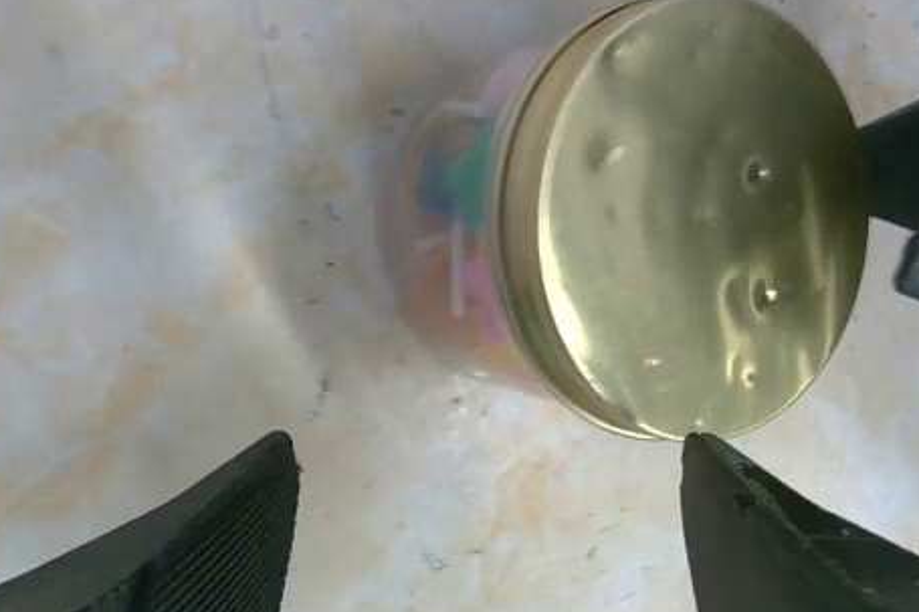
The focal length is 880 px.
<question>The gold lid within 10 cm of the fingers' ends? (Y/N)</question>
<answer>Y.</answer>
